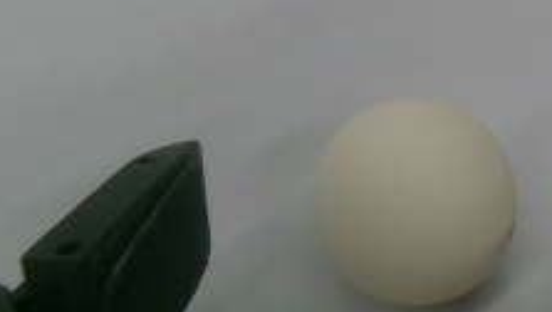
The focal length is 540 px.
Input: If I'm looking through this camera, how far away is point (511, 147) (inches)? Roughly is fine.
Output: 5 inches
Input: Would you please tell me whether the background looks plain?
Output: Yes, it looks plain.
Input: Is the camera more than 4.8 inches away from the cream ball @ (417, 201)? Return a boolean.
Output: False
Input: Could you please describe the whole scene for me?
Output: A plain, pale off-white ball sits on the right against a light grey surface. On the left, a dark, angular gripper finger with small holes in it reaches into view.
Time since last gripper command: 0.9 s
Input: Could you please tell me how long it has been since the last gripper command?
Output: It has been 0.9 s since the last gripper command.
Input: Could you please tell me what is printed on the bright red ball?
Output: The ball is actually an off-white colour rather than bright red, and no print can be made out on it.
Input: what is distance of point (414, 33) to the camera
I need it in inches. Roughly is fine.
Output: 6 inches
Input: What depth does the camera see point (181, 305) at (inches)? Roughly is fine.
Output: 3 inches
